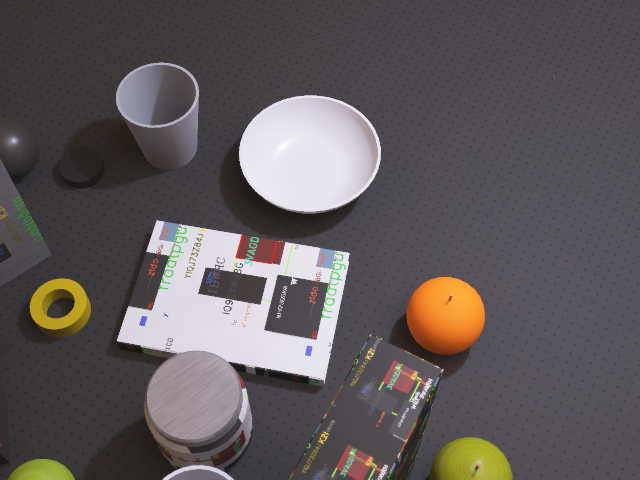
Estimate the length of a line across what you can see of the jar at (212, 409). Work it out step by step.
Actual size: about 8.6 cm
Edges: (147, 422), (248, 402)
Apparent size = sqrt((248 - 147)^2 + (422 - 402)^2) = 103 px
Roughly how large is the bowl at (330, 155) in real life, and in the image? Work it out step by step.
Actual size: about 14.8 cm
Edges: (239, 149), (380, 159)
Apparent size = sqrt((380 - 239)^2 + (159 - 149)^2) = 141 px
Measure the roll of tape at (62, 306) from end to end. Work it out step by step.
Actual size: about 5.3 cm
Edges: (35, 320), (86, 295)
Apparent size = sqrt((86 - 35)^2 + (320 - 295)^2) = 57 px
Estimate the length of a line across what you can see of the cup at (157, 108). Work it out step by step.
Actual size: about 11.1 cm
Edges: (157, 63), (157, 167)
Apparent size = 167 - 63 = 104 px
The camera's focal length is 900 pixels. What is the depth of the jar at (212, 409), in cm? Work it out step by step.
Depth = focal length * actual size / apparent size = 900 * 8.6 / 103 = 75.1 cm
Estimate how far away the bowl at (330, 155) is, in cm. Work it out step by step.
Depth = focal length * actual size / apparent size = 900 * 14.8 / 141 = 94.5 cm
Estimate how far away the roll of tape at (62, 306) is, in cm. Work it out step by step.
Depth = focal length * actual size / apparent size = 900 * 5.3 / 57 = 83.7 cm
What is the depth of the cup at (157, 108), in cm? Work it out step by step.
Depth = focal length * actual size / apparent size = 900 * 11.1 / 104 = 96.1 cm
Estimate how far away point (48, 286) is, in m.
0.89
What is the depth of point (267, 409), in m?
0.84
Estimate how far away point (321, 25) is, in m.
1.08
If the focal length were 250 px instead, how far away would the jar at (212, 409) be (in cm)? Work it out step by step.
Depth = focal length * actual size / apparent size = 250 * 8.6 / 103 = 20.9 cm
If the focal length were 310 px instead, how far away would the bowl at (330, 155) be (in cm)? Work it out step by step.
Depth = focal length * actual size / apparent size = 310 * 14.8 / 141 = 32.5 cm
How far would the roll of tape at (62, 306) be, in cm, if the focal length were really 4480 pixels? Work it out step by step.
Depth = focal length * actual size / apparent size = 4480 * 5.3 / 57 = 416.6 cm
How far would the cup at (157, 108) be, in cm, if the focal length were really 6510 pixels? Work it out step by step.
Depth = focal length * actual size / apparent size = 6510 * 11.1 / 104 = 694.8 cm
